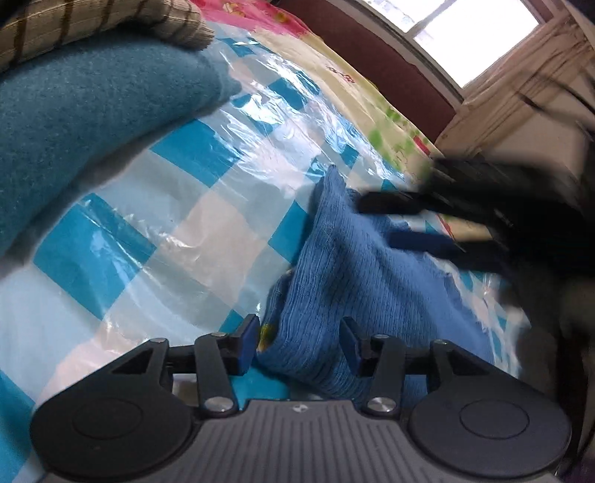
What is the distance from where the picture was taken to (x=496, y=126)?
148.5 cm

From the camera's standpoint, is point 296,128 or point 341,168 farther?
point 341,168

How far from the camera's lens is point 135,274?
0.124m

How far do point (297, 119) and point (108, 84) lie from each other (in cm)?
26.3

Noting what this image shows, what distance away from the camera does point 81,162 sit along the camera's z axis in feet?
0.334

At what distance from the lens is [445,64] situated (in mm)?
1596

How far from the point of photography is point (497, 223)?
0.114 m

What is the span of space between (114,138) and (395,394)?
6.78 inches

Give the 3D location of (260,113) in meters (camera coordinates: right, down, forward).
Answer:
(-0.042, -0.156, 0.268)

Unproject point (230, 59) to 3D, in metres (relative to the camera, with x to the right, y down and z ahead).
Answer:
(-0.086, -0.247, 0.272)

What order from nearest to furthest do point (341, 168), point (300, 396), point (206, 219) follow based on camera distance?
1. point (300, 396)
2. point (206, 219)
3. point (341, 168)

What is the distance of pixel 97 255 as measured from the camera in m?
0.114

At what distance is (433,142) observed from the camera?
1.748 metres

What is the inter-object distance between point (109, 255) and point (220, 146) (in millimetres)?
122

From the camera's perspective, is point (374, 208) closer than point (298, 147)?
Yes

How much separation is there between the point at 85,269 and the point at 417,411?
0.146 meters

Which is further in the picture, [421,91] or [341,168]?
[421,91]

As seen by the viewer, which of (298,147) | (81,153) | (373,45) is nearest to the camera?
(81,153)

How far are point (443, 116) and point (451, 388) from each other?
7.096 feet

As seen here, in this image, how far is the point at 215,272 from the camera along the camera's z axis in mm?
155

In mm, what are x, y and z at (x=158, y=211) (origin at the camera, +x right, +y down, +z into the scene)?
(-84, -28, 148)

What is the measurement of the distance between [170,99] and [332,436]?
0.195 m

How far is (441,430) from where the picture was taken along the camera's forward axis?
0.047m
